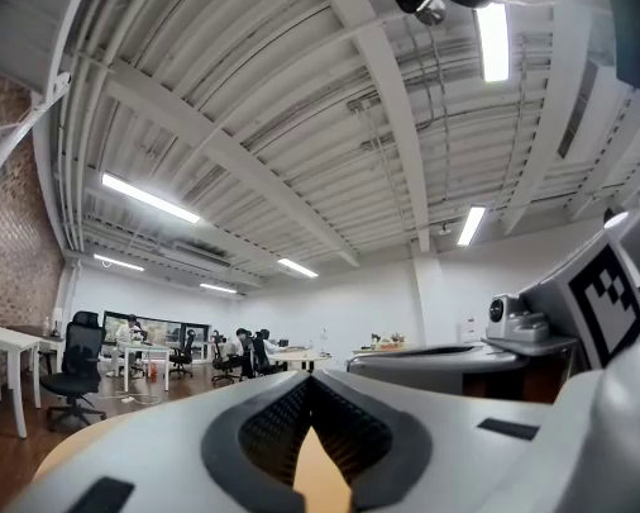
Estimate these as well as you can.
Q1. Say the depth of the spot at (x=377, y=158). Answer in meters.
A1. About 2.101 m.

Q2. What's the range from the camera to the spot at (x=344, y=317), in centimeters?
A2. About 415.6 cm.

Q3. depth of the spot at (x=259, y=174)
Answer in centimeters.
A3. About 193.2 cm.

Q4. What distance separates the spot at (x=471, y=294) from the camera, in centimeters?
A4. About 329.5 cm.

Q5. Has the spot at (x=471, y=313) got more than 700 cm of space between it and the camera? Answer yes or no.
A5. No.

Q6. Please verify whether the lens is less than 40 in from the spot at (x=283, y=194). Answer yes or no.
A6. No.

